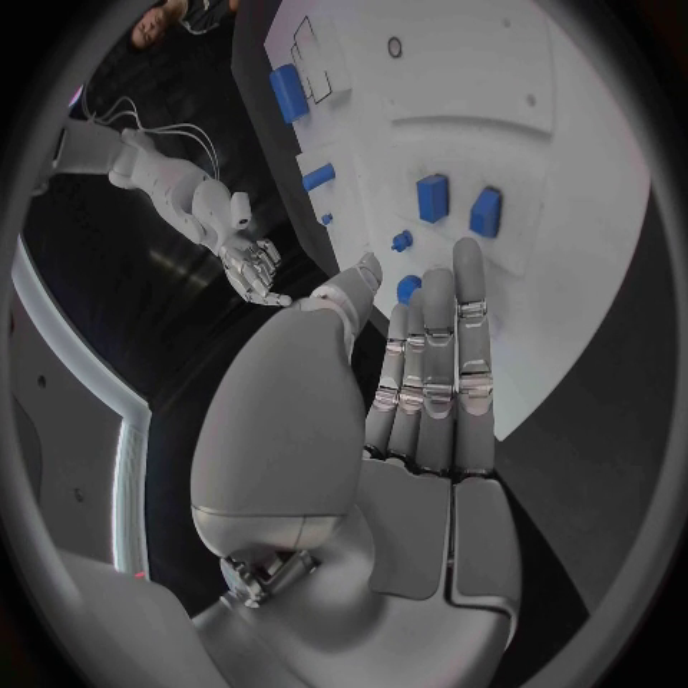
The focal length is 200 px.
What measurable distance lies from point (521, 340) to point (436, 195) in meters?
0.10

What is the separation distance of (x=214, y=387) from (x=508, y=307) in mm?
1194

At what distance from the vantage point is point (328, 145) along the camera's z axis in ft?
0.60

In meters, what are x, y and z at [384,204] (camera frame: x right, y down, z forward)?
(0.037, -0.112, 0.172)

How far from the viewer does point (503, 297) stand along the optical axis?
0.11 meters

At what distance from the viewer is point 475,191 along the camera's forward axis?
0.271 ft

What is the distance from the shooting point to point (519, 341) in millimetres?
107

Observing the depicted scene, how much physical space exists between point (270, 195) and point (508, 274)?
0.96 m

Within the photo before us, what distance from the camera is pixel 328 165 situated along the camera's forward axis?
193 millimetres

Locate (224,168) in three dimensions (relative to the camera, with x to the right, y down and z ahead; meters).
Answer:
(-0.528, -0.609, 0.605)

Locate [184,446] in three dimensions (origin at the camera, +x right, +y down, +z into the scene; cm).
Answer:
(-90.4, 44.9, 80.0)

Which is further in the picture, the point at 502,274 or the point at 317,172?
the point at 317,172

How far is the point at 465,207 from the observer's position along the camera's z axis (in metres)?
0.10

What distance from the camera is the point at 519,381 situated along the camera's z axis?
0.393 feet

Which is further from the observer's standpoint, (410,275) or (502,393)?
(410,275)

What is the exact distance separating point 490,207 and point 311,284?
1.04 meters

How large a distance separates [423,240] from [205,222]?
38.7 centimetres

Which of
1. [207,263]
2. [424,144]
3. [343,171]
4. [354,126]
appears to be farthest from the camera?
[207,263]

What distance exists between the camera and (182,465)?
744 mm

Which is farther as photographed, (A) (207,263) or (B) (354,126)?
(A) (207,263)

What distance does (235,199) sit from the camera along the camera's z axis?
11.62 inches

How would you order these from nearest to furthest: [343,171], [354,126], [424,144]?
[424,144] < [354,126] < [343,171]

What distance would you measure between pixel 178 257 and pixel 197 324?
1.283 ft
